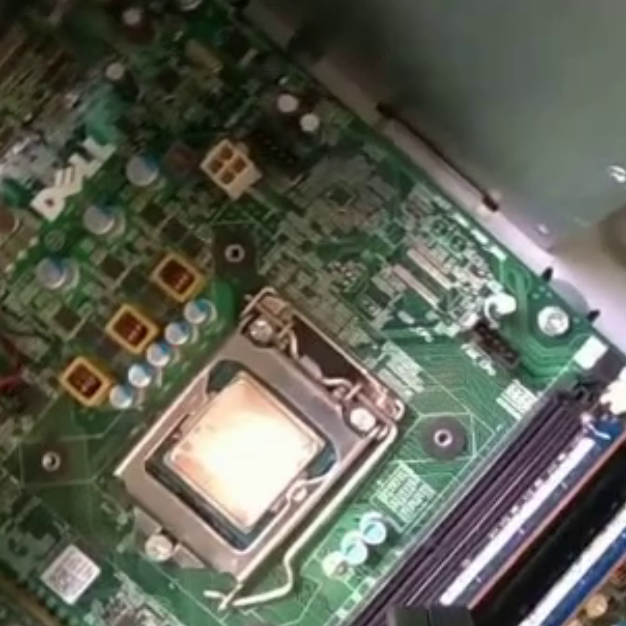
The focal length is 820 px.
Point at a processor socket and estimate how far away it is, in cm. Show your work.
Position in the image: (280, 428)
Edges: (180, 543), (342, 349)
Size in pixels = √((342 - 180)² + (543 - 349)²) = 253 px
True size ≈ 6.7 cm
Distance = focal length · true size / size in pixels = 820 · 6.7 / 253 = 21.7 cm
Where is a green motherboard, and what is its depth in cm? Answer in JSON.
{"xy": [179, 231], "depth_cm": 22.0}
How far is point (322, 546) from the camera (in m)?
0.222
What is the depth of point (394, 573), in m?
0.216
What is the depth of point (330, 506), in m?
0.218
